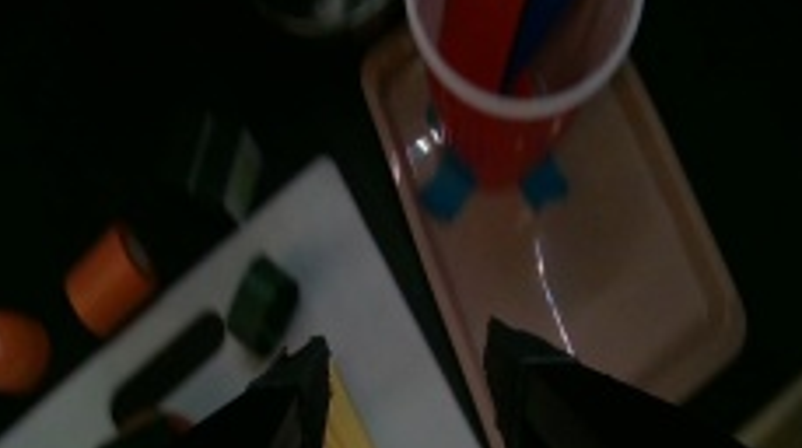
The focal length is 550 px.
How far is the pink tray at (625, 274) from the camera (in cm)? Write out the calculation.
Real span ≈ 15.0 cm
Edge pixels: (425, 260), (678, 166)
Span in the image = √((678 − 425)² + (260 − 166)²) = 270 px
Depth = focal length × real span / span in the image = 550 × 15.0 / 270 = 30.6 cm
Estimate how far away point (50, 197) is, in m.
0.37
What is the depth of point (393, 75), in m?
0.35
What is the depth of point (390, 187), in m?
0.34
